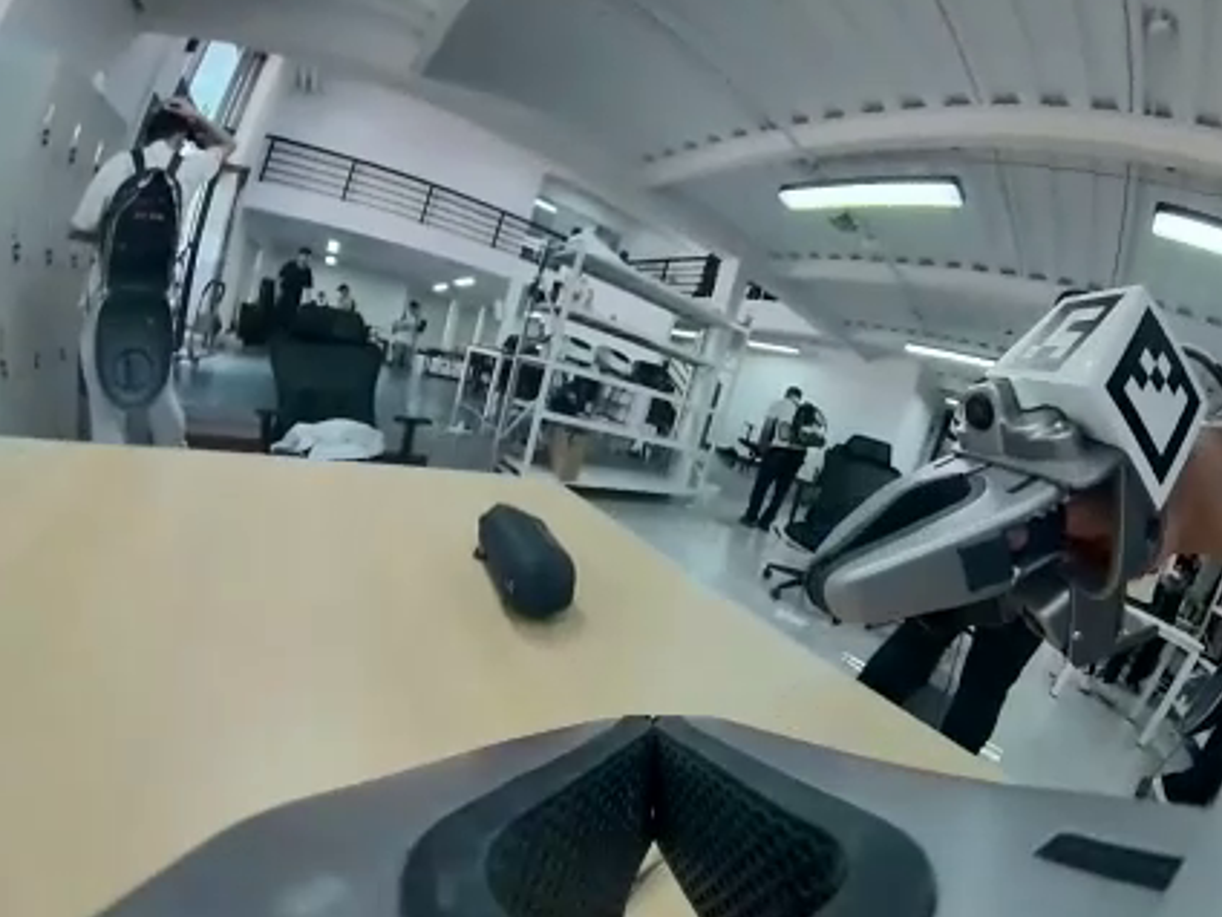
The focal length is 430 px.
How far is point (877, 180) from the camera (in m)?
1.960
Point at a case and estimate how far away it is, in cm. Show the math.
Location: (523, 563)
Opposite edges: (491, 579), (560, 543)
Size in pixels = √((560 - 491)² + (579 - 543)²) = 78 px
True size ≈ 6.8 cm
Distance from the camera = focal length × true size / size in pixels = 430 × 6.8 / 78 = 37.5 cm
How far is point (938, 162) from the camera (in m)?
1.863
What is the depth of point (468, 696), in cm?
25.5
